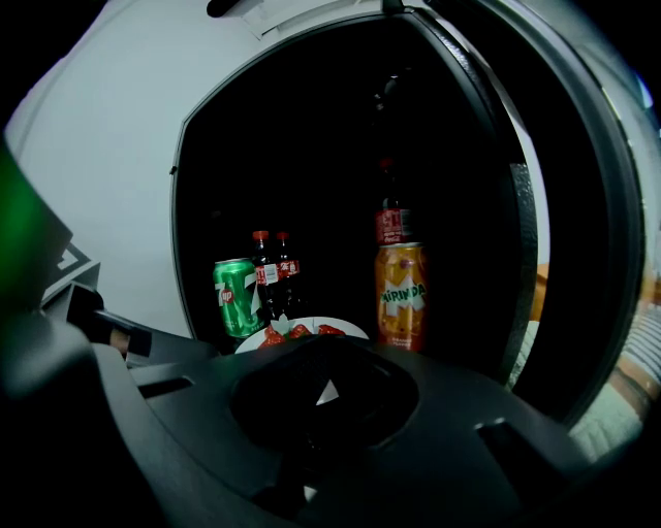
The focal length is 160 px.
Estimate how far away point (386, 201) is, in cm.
19.7
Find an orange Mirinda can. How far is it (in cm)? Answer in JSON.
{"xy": [400, 266], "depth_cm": 13.5}
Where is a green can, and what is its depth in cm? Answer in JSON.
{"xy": [234, 277], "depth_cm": 18.9}
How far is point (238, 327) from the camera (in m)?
0.19
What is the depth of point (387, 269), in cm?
14.3
